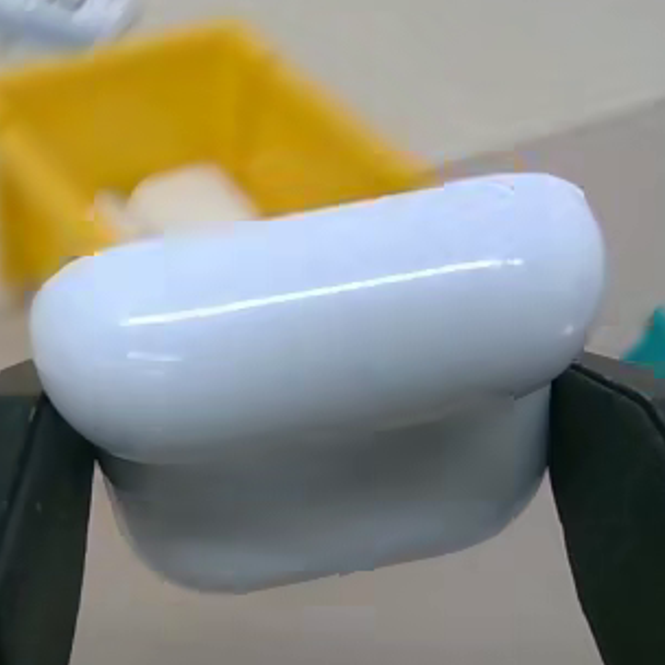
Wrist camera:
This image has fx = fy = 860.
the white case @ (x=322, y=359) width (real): 0.05 meters
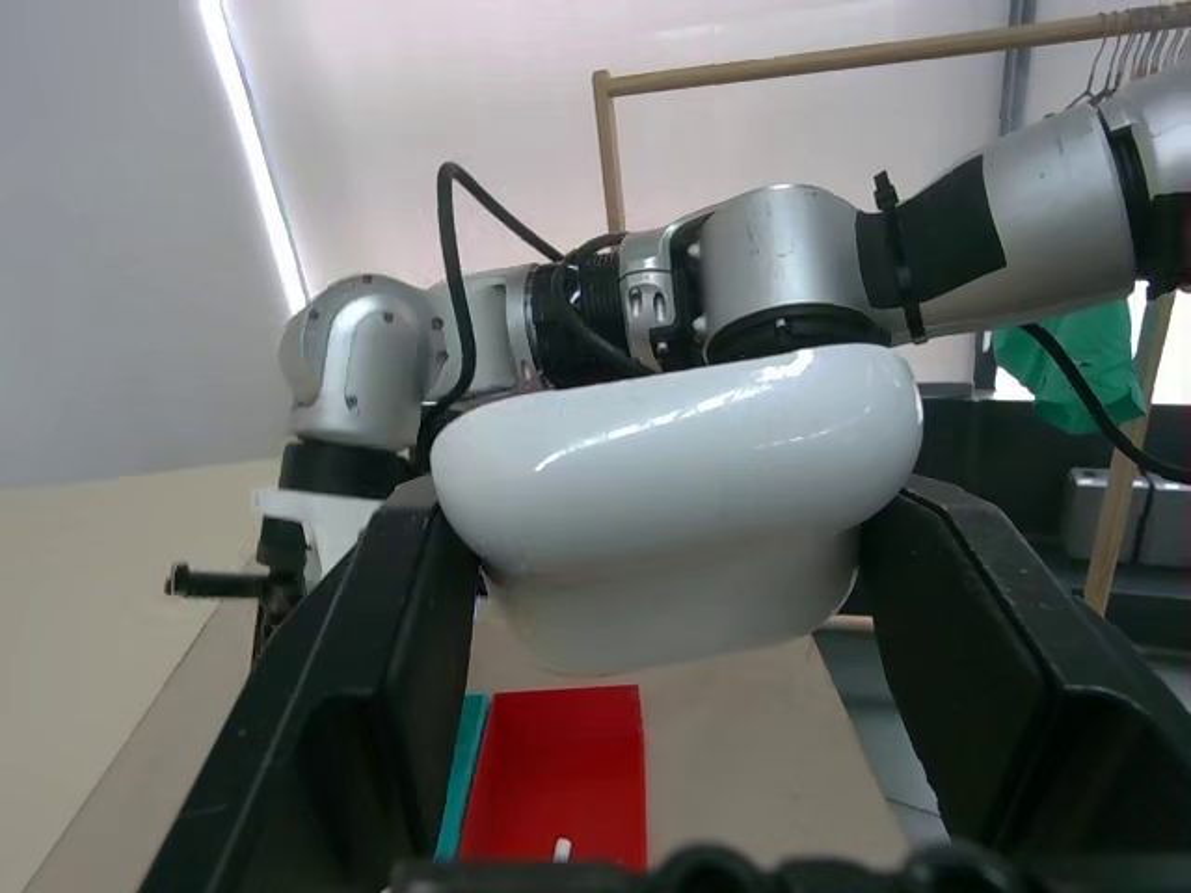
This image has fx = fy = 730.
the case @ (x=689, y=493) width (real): 0.05 meters
